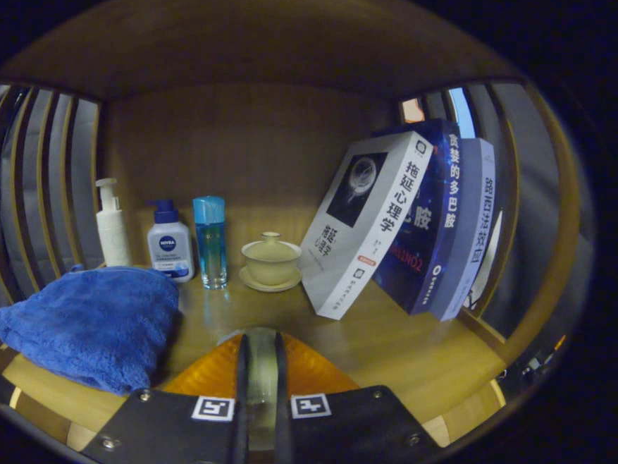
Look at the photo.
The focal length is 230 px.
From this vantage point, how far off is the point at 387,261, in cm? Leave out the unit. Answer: 31.8
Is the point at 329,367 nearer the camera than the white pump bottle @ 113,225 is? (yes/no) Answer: Yes.
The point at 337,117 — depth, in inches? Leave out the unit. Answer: 13.7
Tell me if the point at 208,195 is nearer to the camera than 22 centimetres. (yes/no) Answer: No.
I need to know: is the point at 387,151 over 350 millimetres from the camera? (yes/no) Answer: No.
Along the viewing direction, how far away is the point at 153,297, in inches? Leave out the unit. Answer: 6.3
